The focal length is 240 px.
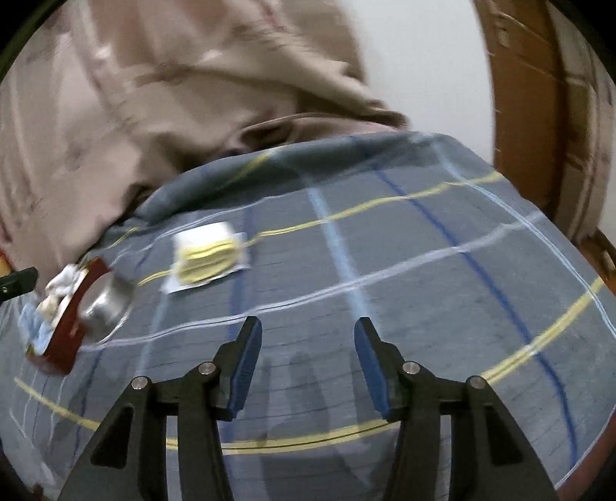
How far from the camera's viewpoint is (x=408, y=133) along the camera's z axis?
0.29m

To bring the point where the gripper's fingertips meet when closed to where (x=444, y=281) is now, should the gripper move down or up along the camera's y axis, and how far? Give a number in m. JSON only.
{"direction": "up", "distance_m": 0.022}

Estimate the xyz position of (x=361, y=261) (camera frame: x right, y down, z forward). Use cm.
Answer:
(4.8, 0.0, 20.3)

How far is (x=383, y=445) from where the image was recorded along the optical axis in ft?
0.30

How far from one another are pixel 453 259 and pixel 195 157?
44.0 cm

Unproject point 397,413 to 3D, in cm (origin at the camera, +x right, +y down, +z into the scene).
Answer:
(2.9, 4.9, 6.1)

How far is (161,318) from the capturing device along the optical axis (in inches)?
8.55

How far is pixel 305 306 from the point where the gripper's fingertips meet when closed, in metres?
0.05

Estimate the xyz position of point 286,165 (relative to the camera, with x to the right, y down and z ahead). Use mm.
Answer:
(-29, -142, 328)

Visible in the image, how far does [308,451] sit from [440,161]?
14.78 inches

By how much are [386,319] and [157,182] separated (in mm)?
503

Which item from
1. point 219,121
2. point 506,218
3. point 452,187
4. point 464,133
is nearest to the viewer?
point 506,218

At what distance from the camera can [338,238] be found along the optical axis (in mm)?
237

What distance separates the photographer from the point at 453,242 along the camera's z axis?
186mm

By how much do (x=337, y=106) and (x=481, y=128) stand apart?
0.48 metres

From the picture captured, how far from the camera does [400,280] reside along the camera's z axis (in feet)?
0.57

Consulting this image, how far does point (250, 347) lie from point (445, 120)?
2.222 feet

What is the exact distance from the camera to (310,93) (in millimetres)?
368

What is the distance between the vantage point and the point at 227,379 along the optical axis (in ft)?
0.23

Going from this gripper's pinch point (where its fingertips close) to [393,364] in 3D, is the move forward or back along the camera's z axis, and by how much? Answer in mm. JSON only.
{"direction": "back", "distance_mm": 51}

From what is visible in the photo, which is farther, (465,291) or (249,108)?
(249,108)

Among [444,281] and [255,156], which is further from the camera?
[255,156]

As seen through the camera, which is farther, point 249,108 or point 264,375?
point 249,108

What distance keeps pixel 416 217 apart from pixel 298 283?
0.14 meters

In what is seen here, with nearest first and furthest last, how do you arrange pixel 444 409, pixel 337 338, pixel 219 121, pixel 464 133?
1. pixel 444 409
2. pixel 337 338
3. pixel 219 121
4. pixel 464 133

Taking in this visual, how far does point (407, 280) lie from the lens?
0.17 metres

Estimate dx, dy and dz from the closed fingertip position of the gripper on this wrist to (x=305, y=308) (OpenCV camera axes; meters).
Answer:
(-0.002, -0.001, 0.052)
